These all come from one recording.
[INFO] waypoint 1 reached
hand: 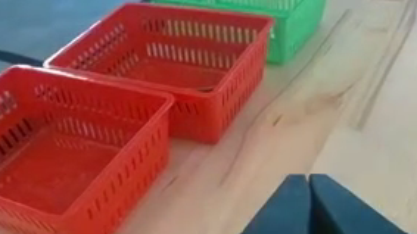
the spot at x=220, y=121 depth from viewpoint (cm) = 34.9
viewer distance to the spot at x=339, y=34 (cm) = 45.7
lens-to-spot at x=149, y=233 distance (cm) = 30.7
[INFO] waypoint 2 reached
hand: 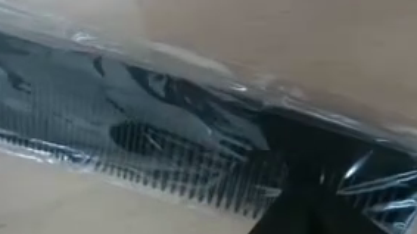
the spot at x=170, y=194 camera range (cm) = 10.7
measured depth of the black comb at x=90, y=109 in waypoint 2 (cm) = 10.3
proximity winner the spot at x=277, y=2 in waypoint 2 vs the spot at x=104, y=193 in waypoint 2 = spot at x=277, y=2 in waypoint 2
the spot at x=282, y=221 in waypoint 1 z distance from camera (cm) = 8.2
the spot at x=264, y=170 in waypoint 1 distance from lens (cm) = 33.2
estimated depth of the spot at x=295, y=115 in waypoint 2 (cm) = 9.1
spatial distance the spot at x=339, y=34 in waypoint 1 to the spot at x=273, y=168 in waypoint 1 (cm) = 19.2
